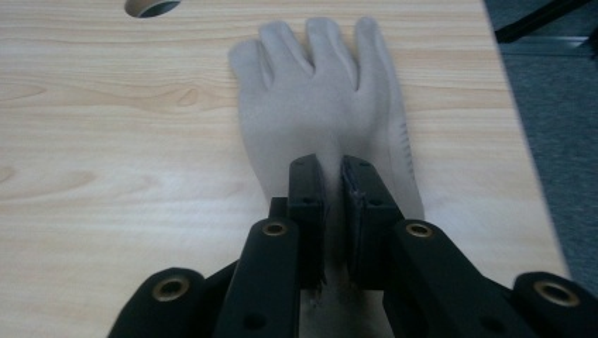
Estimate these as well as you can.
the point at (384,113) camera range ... 0.156 metres
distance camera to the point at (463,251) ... 0.130 metres
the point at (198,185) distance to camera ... 0.157 metres
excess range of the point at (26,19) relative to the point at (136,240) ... 0.107 metres
